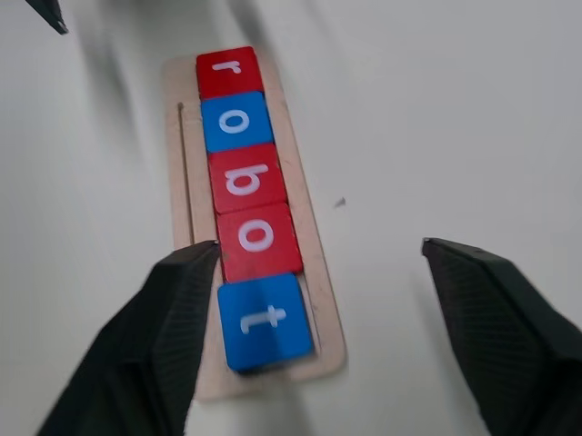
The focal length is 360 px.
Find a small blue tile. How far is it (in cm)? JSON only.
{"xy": [265, 327], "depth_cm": 13.5}
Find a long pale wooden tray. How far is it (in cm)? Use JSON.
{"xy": [193, 213], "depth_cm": 16.5}
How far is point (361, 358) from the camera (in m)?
0.14
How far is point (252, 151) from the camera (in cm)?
17.1
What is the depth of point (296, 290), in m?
0.14
